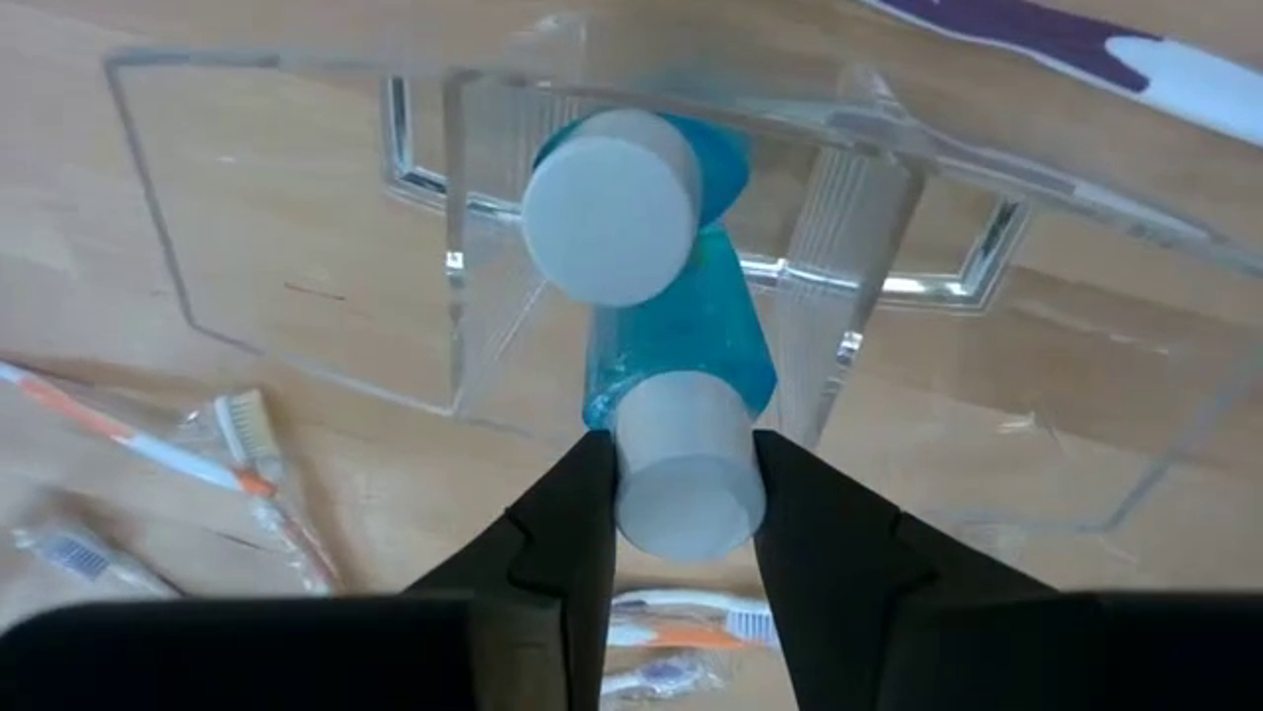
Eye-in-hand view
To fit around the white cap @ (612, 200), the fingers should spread 2.3cm.
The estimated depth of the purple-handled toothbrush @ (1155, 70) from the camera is 13.8cm.
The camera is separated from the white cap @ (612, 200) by 8.0cm.
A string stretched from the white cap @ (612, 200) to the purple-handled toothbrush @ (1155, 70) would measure 13.7cm.
